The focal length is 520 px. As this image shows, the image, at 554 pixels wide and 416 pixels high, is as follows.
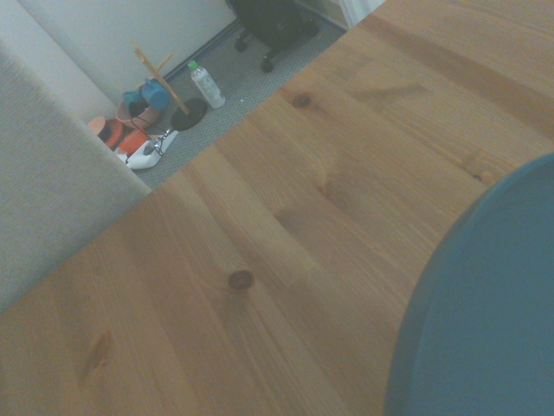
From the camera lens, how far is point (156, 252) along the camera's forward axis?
535mm

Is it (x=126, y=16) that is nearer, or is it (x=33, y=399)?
(x=33, y=399)

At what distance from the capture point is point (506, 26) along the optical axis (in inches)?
19.44

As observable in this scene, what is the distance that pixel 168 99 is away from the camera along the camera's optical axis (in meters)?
2.276

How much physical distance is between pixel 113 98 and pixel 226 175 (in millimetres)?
1990

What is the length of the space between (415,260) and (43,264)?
16.95 inches

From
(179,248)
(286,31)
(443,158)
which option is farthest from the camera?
(286,31)

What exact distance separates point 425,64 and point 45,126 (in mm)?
382

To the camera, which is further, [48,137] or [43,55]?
[43,55]

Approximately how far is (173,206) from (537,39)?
38.5 cm

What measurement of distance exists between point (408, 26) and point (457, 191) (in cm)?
23.4

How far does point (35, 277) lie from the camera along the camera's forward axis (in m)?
0.613

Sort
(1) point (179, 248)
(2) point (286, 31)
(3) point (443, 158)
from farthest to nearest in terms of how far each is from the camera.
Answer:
(2) point (286, 31) > (1) point (179, 248) > (3) point (443, 158)

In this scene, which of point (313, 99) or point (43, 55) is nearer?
point (313, 99)

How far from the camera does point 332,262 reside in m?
0.429

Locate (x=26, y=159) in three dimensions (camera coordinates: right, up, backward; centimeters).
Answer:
(-25.1, 5.6, -53.5)

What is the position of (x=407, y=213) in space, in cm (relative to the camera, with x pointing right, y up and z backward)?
(10.7, 0.1, -42.3)

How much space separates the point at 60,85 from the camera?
2.228 metres

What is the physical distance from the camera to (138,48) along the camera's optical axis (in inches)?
82.19

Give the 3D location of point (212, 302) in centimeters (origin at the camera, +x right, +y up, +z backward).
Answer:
(-5.5, -7.8, -46.3)

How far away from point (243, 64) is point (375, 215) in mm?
1972

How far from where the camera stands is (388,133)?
485 millimetres

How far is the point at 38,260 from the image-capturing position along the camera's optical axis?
1.975 feet
